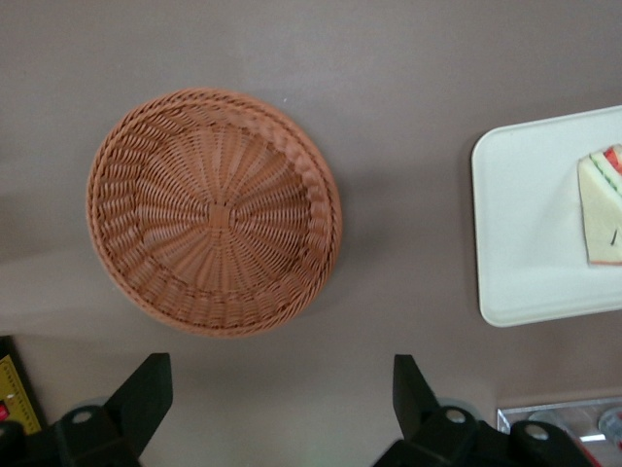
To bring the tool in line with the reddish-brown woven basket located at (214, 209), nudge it left.
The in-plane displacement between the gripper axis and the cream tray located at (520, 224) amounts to 27.9cm right and 1.7cm up.
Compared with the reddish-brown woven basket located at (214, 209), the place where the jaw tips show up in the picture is lower.
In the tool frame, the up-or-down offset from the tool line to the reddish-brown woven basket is 3.7cm up.
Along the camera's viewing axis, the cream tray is 48.1cm out.
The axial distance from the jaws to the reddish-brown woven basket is 31.1cm.
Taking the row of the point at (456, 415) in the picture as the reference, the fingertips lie above it.
